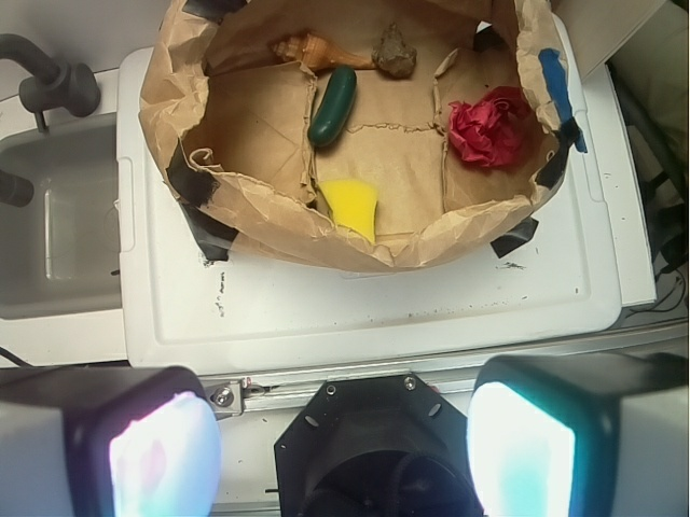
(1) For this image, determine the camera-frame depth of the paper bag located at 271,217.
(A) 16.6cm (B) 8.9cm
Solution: A
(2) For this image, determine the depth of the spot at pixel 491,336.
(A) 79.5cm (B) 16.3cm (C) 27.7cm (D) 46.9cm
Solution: C
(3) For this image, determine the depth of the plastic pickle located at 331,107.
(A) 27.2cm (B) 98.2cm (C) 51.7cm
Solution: A
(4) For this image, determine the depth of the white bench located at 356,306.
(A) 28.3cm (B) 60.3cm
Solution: A
